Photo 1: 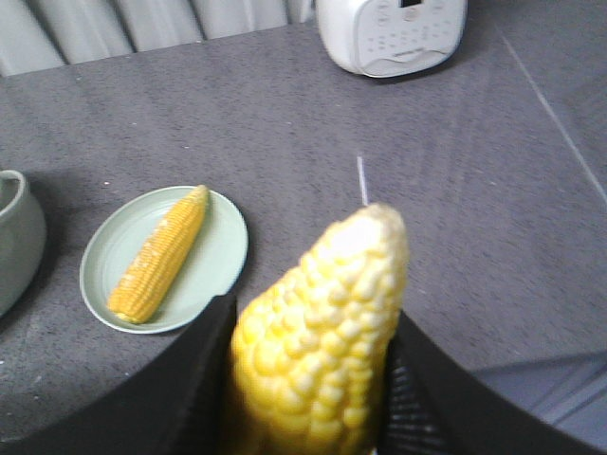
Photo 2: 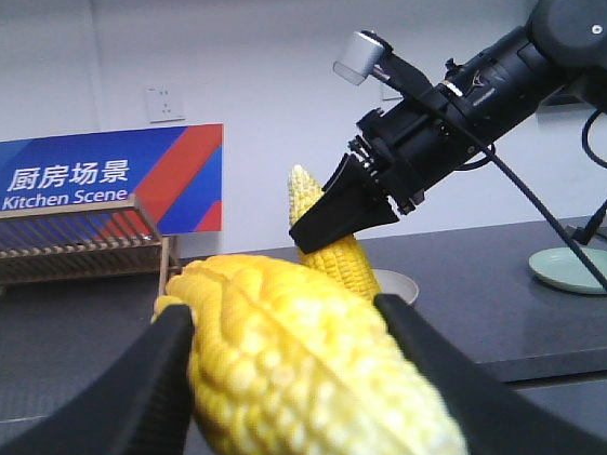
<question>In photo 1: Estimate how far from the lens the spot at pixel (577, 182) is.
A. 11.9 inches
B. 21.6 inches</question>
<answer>B</answer>
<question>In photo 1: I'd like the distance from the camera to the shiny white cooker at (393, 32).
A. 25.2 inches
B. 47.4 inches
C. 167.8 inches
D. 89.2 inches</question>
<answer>A</answer>
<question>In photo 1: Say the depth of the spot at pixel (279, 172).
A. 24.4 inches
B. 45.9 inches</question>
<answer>A</answer>
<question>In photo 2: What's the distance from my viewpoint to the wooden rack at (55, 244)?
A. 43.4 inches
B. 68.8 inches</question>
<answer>A</answer>
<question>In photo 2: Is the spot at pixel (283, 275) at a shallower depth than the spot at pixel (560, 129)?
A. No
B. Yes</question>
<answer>B</answer>
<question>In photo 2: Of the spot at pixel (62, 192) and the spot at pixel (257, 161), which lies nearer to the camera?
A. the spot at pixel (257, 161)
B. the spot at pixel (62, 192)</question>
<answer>B</answer>
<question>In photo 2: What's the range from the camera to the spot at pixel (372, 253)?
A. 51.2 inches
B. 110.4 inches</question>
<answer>A</answer>
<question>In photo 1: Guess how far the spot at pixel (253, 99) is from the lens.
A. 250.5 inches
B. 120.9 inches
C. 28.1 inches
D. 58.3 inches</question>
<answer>C</answer>
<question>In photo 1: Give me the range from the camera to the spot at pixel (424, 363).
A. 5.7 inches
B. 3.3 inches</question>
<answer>B</answer>
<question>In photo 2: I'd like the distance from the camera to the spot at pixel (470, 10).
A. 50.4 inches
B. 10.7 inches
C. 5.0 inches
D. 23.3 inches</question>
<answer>A</answer>
